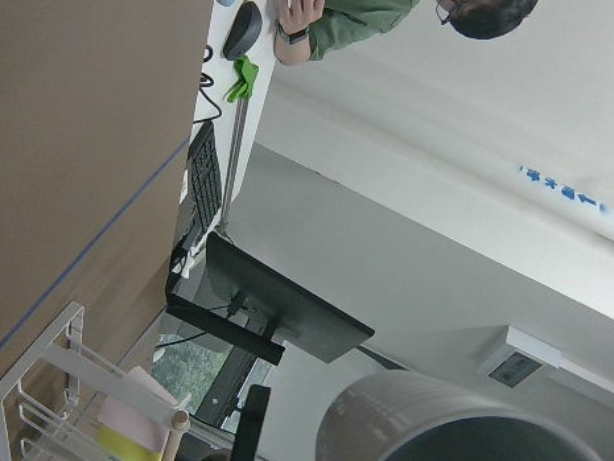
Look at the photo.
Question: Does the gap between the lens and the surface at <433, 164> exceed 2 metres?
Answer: yes

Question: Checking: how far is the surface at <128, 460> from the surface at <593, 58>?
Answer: About 2.37 metres.

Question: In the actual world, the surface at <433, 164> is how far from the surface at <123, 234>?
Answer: About 2.07 metres.

